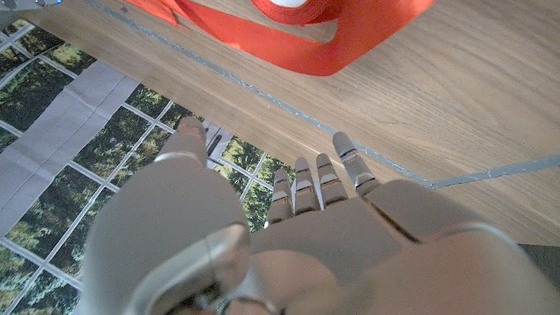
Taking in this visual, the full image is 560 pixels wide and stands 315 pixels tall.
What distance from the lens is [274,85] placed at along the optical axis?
327mm

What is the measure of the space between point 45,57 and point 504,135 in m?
1.058

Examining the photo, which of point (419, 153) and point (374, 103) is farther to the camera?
point (419, 153)

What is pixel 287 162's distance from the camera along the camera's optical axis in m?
0.595

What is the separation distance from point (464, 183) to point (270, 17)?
36.9 cm

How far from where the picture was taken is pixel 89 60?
61.2 cm

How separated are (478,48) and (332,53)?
0.125m

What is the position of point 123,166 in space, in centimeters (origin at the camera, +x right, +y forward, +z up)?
(-41.8, 53.5, -1.0)

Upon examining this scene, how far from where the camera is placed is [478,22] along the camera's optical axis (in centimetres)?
15.4

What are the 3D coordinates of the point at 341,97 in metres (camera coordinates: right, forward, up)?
(0.095, 0.281, 0.086)

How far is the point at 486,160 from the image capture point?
258 millimetres

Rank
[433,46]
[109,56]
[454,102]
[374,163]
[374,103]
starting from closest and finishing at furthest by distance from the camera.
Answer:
[433,46] < [454,102] < [374,103] < [374,163] < [109,56]

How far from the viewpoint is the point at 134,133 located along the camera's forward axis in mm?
568

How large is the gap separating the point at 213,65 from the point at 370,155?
33.0 centimetres

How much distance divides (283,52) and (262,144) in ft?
1.063

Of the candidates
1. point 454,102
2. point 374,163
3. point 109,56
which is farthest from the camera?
point 109,56

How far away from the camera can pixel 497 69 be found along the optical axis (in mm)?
173

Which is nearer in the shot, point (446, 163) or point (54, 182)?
point (446, 163)

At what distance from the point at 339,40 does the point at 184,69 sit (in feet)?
1.126

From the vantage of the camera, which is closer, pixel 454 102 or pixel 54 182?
pixel 454 102

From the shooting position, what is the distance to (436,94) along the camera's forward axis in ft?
0.705

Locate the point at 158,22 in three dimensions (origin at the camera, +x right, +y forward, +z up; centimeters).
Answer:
(-19.8, 32.9, 21.8)

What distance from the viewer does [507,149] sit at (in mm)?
232
